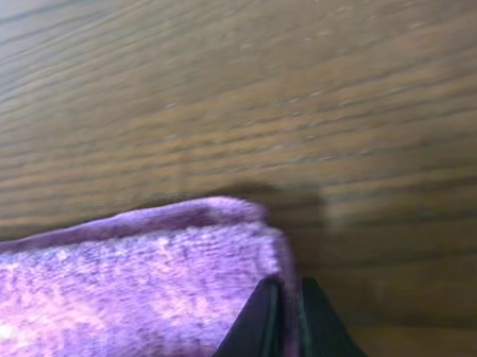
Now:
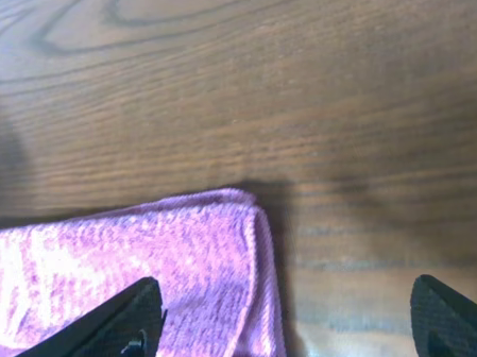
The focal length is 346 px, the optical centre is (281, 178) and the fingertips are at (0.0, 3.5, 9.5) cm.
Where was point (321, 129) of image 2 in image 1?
[286, 110]
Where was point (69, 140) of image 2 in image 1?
out of view
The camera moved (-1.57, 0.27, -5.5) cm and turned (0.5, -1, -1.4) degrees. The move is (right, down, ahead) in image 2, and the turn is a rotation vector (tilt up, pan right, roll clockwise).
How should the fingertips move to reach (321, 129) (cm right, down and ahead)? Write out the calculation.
Match in image 1: (286, 110)
Lens distortion: small
Without the rotation = (286, 110) rotated by (-0.5, 1, 1.4) degrees = (294, 113)
Shift in x = 294 - 321 = -27 px
Pixels from centre = 294 - 281 = 13 px
Depth = (focal length * move right - pixels from centre * move ahead) / shift = (346 * (-1.57) - 13 * (-5.5)) / (-27) = (-543.22 - (-71.5)) / (-27) = -471.72 / (-27) = 17.5 cm
Right of the camera = (x - centre x) * depth / focal length = (321 - 281) * 17.5 / 346 = 2.0 cm
Down from the camera = (y - centre y) * depth / focal length = (129 - 178) * 17.5 / 346 = -2.5 cm
From the fingertips = (right, down, depth) - fingertips = (2.0, -2.5, 17.5) - (0.0, 3.5, 9.5) = (2.0, -6.0, 8.0) cm
Is that point where the fingertips would close? no
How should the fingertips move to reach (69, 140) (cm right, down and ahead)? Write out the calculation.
Match in image 1: out of view, so can't triangulate
Depth: about 26.0 cm
Right of the camera: about -16.1 cm
Down from the camera: about -2.8 cm
From the fingertips = (right, down, depth) - fingertips = (-16.1, -2.8, 26.0) - (0.0, 3.5, 9.5) = (-16.1, -6.3, 16.5) cm
Is that point where the fingertips would close? no
